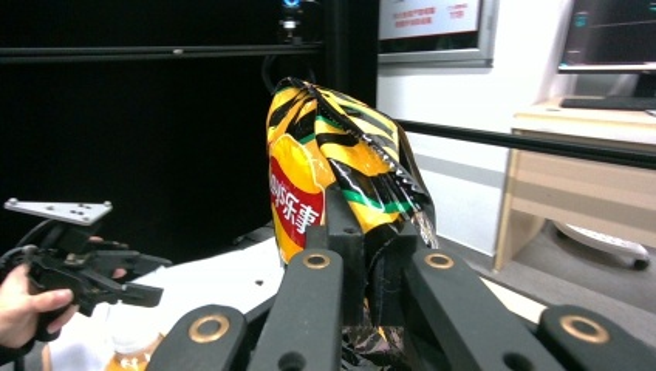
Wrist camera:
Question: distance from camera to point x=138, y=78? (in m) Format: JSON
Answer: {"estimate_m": 1.17}

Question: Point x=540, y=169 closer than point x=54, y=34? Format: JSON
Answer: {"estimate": false}

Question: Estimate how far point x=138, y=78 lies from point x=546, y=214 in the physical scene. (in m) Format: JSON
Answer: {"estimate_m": 1.63}

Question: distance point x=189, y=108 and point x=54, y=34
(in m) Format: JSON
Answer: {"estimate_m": 0.44}

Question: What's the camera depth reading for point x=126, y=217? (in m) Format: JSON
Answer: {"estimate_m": 1.25}

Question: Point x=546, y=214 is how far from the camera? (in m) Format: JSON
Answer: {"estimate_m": 1.34}

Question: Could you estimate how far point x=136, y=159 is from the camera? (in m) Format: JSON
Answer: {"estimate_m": 1.23}

